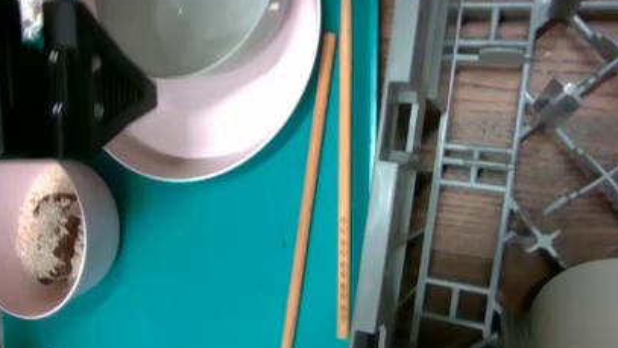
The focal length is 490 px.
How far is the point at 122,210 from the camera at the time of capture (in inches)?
13.80

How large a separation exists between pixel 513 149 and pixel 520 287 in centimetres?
7.2

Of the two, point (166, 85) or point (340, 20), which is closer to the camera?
point (340, 20)

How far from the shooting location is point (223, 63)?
28.7cm

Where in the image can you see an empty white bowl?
(187, 0)

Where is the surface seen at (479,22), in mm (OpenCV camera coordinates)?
(88, -79, 266)

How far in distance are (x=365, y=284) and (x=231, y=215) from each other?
0.151 m

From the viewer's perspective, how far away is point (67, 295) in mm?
308

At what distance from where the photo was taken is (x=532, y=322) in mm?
224

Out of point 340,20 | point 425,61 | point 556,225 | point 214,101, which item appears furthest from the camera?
point 214,101

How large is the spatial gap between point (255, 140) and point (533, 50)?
6.29 inches

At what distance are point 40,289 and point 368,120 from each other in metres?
0.260

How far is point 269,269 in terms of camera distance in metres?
0.310

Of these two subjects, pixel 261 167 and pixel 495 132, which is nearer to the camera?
pixel 495 132

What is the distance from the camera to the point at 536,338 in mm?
208

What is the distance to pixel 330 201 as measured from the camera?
29.7 cm

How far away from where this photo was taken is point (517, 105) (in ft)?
0.846

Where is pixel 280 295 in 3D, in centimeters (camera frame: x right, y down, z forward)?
(-1.8, 7.7, 30.7)
